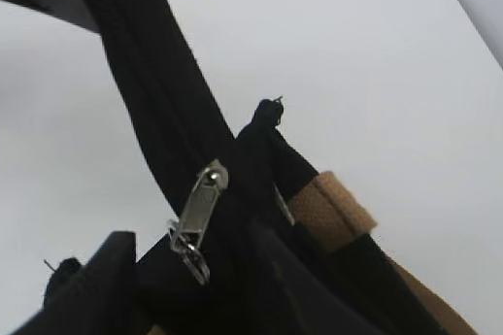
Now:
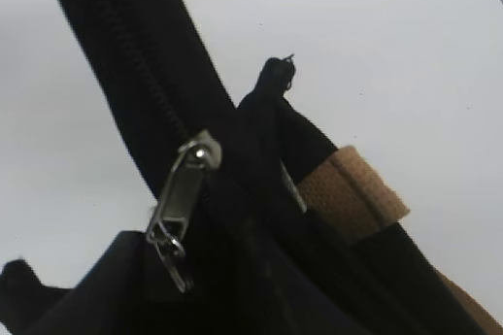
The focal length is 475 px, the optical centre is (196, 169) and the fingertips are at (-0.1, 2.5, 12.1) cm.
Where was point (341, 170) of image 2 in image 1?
[321, 190]
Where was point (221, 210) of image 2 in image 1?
[224, 222]
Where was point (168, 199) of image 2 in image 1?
[188, 215]
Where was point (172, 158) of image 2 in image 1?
[192, 181]
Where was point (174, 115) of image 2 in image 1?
[191, 147]
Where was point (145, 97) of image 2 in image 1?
[165, 133]
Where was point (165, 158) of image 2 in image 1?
[184, 181]
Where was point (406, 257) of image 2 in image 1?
[374, 262]
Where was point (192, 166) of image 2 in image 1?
[207, 187]
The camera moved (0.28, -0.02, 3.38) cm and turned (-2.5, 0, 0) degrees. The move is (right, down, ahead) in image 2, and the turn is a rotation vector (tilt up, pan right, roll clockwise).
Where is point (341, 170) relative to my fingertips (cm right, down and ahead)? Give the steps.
Same point in image 1: (321, 190)
Lens distortion: small
With the camera's turn undone = (321, 190) rotated by (2.5, 0, 0) degrees = (321, 169)
Shift in x = 321 - 341 = -20 px
Pixels from centre = 321 - 196 = 125 px
Depth = (focal length × move right - pixels from centre × move ahead) / shift = (475 × 0.28 - 125 × 3.38) / (-20) = (133 - 422.5) / (-20) = -289.5 / (-20) = 14.5 cm
Right of the camera = (x - centre x) × depth / focal length = (341 - 196) × 14.5 / 475 = 4.4 cm
Down from the camera = (y - centre y) × depth / focal length = (170 - 169) × 14.5 / 475 = 0.0 cm
From the fingertips = (right, down, depth) - fingertips = (4.4, 0.0, 14.5) - (-0.1, 2.5, 12.1) = (4.5, -2.5, 2.4) cm
Between the fingers? no
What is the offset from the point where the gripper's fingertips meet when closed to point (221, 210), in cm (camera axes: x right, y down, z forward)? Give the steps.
Same point in image 1: (224, 222)
Lens distortion: small
With the camera's turn undone = (224, 222) rotated by (2.5, 0, 0) degrees = (224, 201)
Shift in y = 201 - 210 = -9 px, too small to triangulate
Depth ≈ 12.5 cm
Right of the camera = (x - centre x) × depth / focal length = (221 - 196) × 12.5 / 475 = 0.7 cm
Down from the camera = (y - centre y) × depth / focal length = (210 - 169) × 12.5 / 475 = 1.1 cm
From the fingertips = (right, down, depth) - fingertips = (0.7, 1.1, 12.5) - (-0.1, 2.5, 12.1) = (0.8, -1.4, 0.4) cm
Between the fingers? maybe
